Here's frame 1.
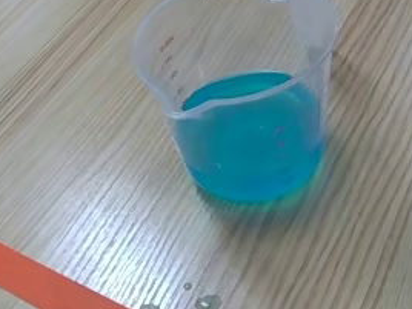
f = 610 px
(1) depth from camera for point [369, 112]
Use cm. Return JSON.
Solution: {"result_cm": 33.9}
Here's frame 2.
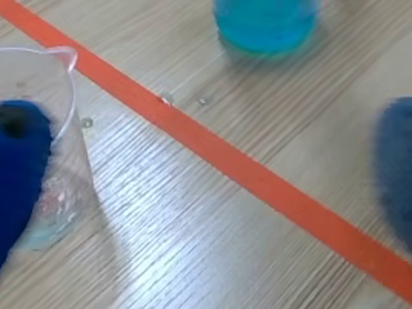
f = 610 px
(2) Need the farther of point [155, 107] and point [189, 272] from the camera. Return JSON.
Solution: {"result": "point [155, 107]"}
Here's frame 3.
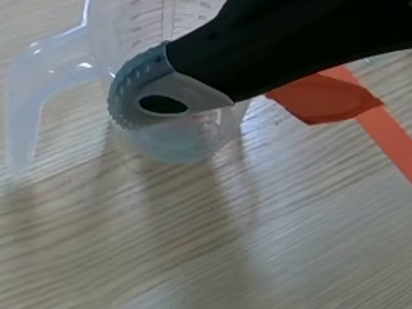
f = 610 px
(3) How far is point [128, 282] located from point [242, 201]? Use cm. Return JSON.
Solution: {"result_cm": 7.4}
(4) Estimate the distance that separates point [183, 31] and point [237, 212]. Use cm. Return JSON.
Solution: {"result_cm": 10.6}
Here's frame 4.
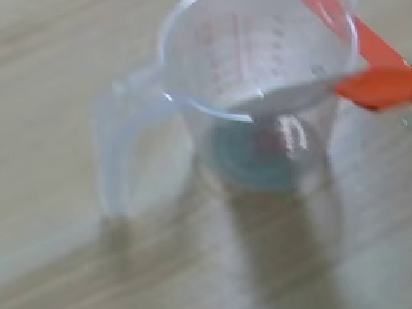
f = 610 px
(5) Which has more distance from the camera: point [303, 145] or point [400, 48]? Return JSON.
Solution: {"result": "point [400, 48]"}
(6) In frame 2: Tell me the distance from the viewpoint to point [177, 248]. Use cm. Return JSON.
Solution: {"result_cm": 35.0}
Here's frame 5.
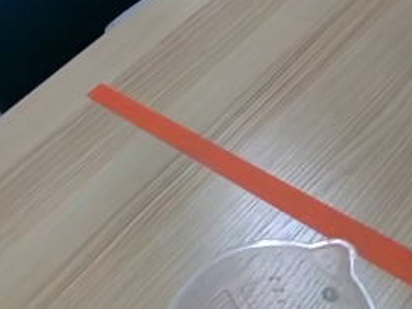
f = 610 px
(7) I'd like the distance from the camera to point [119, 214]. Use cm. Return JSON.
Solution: {"result_cm": 45.4}
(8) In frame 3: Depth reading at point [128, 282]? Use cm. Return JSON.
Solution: {"result_cm": 30.5}
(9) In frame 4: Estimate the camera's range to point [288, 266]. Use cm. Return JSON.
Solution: {"result_cm": 32.2}
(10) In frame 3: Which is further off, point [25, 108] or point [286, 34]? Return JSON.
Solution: {"result": "point [25, 108]"}
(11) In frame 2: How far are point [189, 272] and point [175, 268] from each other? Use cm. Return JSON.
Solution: {"result_cm": 0.8}
